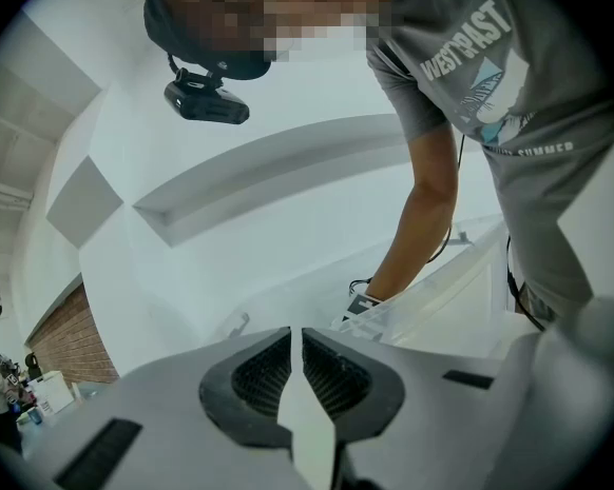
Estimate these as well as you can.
Q1. From where this photo was taken, how far away is the point at (171, 194)?
A1. roughly 16.1 inches

Q2. Estimate depth: the point at (169, 240).
A2. roughly 19.0 inches

Q3. Can you estimate how far the point at (228, 213) is from the point at (226, 212)?
A3. roughly 0.4 inches

Q4. Give the depth of the point at (228, 213) relative to the camera.
A4. roughly 20.1 inches

Q5. How far from the camera would you say the point at (226, 212) is?
A5. roughly 20.1 inches

Q6. What is the direct line distance between the point at (371, 114) and the point at (279, 324)?
A6. roughly 29.9 inches

Q7. Tell me if the point at (371, 114) is nearer to the camera than 8.9 inches. Reply YES or NO.
A7. NO

